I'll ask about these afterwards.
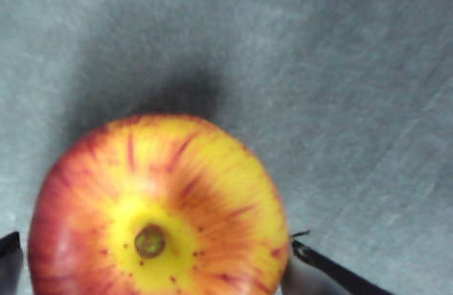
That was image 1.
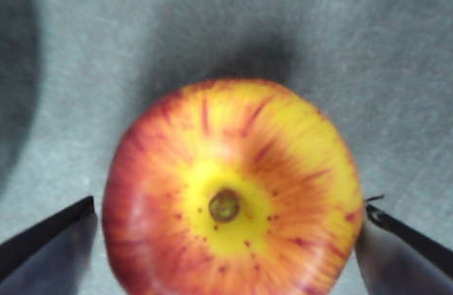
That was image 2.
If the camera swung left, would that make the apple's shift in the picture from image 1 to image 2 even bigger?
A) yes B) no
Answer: A
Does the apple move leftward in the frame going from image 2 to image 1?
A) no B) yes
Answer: B
